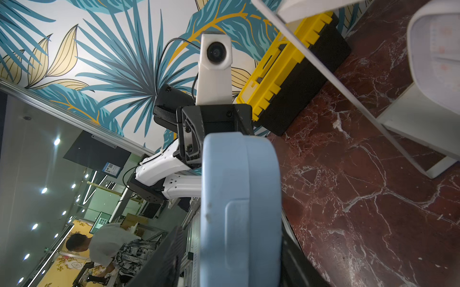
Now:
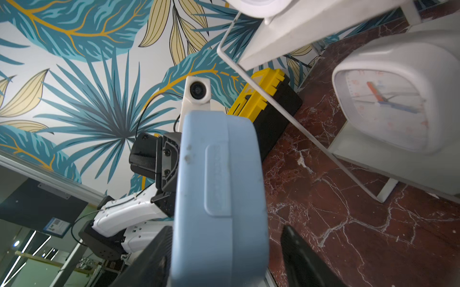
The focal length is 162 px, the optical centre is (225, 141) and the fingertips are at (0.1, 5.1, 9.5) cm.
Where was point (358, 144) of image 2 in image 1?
[422, 117]
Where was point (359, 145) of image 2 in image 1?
[423, 119]
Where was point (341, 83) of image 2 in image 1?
[421, 32]
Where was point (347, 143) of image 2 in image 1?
[406, 115]
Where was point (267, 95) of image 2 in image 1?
[304, 48]
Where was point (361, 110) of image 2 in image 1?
[441, 71]
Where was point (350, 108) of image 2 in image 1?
[425, 67]
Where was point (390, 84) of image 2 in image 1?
out of view
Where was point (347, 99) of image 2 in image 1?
[423, 55]
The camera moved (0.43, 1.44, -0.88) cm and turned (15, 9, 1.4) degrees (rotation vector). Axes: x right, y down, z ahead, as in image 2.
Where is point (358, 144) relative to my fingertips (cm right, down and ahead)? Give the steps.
In image 1: (422, 117)
Lens distortion: small, but non-square pixels can throw off triangulation
Depth ≈ 20.2 cm
Right of the camera = (x - centre x) · depth / focal length = (358 - 225) · 20.2 / 162 = 16.6 cm
Down from the camera = (y - centre y) · depth / focal length = (144 - 141) · 20.2 / 162 = 0.4 cm
Offset = (right, down, depth) - fingertips = (16.6, 0.4, 20.2) - (0.1, 5.1, 9.5) = (16.5, -4.7, 10.7) cm
Between the fingers? no
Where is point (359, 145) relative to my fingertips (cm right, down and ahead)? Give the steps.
In image 1: (423, 119)
Lens distortion: small, but non-square pixels can throw off triangulation
Depth ≈ 20.0 cm
Right of the camera = (x - centre x) · depth / focal length = (359 - 225) · 20.0 / 162 = 16.5 cm
Down from the camera = (y - centre y) · depth / focal length = (145 - 141) · 20.0 / 162 = 0.5 cm
Offset = (right, down, depth) - fingertips = (16.5, 0.5, 20.0) - (0.1, 5.1, 9.5) = (16.4, -4.6, 10.5) cm
Between the fingers? no
